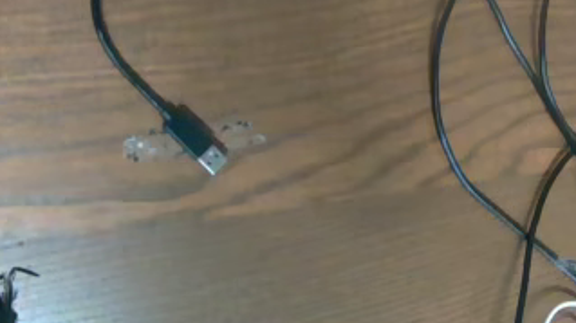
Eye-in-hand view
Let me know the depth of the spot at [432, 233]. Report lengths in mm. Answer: ~395mm
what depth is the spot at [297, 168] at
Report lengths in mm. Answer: ~361mm
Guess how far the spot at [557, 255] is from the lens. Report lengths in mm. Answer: ~429mm
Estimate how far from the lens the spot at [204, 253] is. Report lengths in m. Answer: ~0.344m
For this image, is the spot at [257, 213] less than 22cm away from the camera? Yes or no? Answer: no
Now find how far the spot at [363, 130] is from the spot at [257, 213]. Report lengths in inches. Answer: ~3.4in
